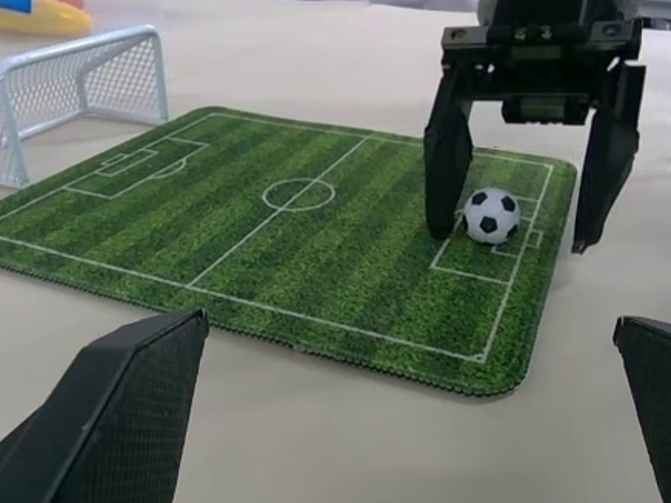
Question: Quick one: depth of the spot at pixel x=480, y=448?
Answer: 151 mm

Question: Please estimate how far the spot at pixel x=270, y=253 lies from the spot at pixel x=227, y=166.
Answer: 98 mm

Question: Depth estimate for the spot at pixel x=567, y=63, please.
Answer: 237 mm

